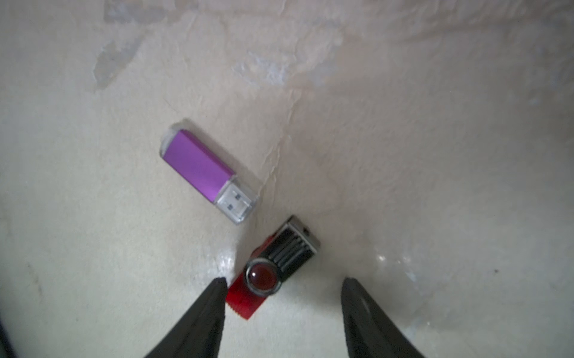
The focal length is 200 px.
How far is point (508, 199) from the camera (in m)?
0.083
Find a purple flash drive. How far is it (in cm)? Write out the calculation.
Location: (184, 152)
Opposite edges: (194, 187), (220, 159)
Apparent size = sqrt((220 - 194)^2 + (187 - 159)^2) = 38 px
Real size ≈ 1.8 cm
Depth = focal length * real size / apparent size = 200 * 1.8 / 38 = 9.5 cm
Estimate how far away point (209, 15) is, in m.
0.090
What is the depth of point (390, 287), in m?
0.096
